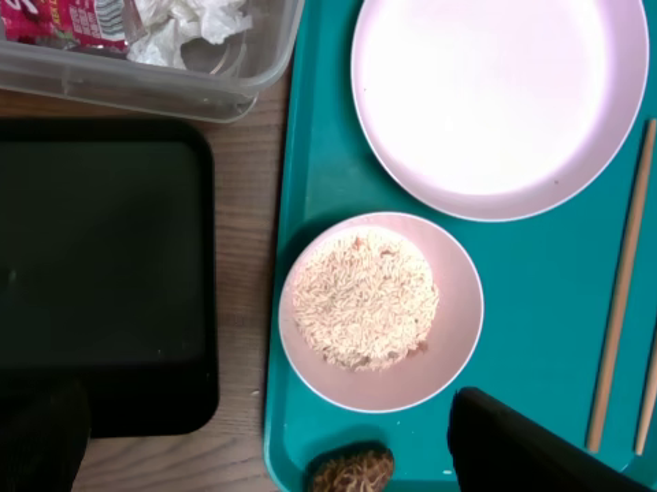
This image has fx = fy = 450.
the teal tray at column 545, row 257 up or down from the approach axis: Down.
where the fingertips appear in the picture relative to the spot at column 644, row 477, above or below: Above.
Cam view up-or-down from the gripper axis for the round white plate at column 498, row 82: Up.
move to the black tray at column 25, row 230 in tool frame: Left: 15.4cm, down: 4.0cm, forward: 18.3cm.
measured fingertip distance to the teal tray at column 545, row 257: 28.7cm.
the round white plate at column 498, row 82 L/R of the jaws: Right.
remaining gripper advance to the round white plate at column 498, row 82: 23.2cm.
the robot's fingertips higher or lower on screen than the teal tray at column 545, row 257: Lower.
